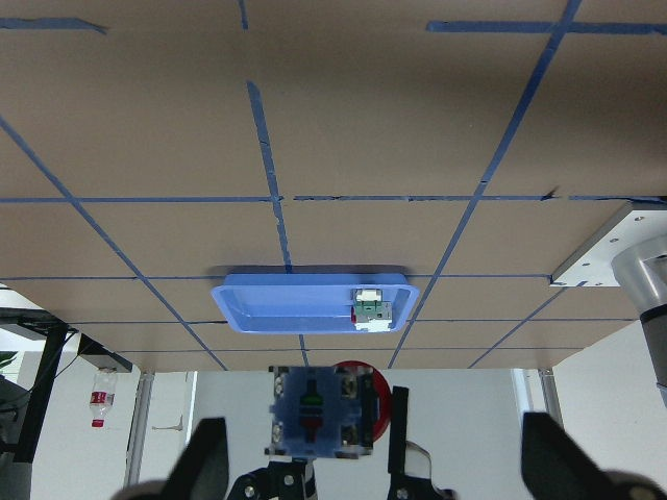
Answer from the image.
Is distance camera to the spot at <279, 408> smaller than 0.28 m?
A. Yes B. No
A

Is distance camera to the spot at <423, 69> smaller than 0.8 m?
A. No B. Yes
B

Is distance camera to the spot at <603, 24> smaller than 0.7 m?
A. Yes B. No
A

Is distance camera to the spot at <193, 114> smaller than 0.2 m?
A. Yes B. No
B

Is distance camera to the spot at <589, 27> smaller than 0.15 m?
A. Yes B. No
B

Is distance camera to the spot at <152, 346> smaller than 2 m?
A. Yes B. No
A

